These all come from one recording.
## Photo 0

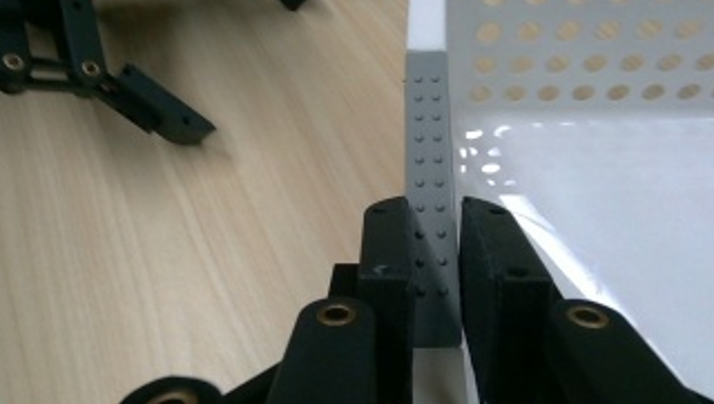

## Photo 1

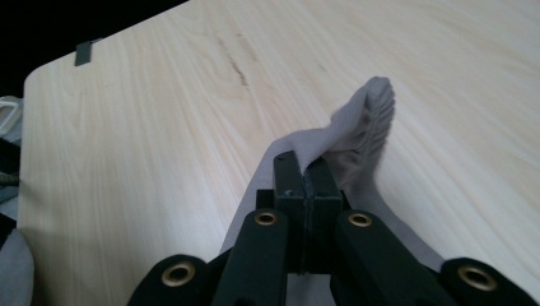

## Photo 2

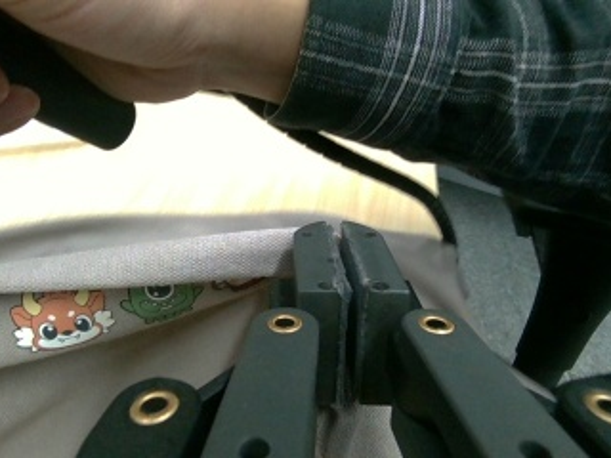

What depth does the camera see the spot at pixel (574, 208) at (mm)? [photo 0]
184 mm
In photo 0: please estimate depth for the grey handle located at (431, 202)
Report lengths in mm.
92 mm
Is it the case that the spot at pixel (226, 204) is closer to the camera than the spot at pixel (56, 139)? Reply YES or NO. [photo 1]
YES
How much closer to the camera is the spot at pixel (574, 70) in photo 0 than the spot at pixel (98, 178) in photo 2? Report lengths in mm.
160 mm
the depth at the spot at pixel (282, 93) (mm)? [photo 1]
288 mm
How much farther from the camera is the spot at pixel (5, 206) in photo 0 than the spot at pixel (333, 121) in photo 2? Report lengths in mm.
44 mm
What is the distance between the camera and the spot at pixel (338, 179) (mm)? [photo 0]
201 mm
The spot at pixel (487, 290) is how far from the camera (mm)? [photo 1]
51 mm
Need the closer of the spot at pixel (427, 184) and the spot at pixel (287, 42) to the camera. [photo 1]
the spot at pixel (427, 184)
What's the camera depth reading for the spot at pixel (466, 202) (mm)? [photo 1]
207 mm
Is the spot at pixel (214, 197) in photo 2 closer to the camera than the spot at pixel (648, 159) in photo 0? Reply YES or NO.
NO
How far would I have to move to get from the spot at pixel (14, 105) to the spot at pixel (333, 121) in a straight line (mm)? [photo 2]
112 mm
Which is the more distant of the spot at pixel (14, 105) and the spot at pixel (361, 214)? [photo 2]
the spot at pixel (361, 214)
